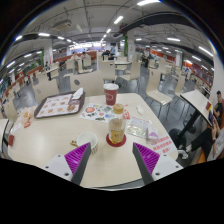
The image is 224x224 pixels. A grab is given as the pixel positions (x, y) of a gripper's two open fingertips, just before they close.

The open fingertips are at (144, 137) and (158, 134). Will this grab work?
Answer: Yes

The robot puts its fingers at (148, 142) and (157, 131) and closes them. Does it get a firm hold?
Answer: Yes

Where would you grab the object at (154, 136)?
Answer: [[142, 132], [158, 131]]

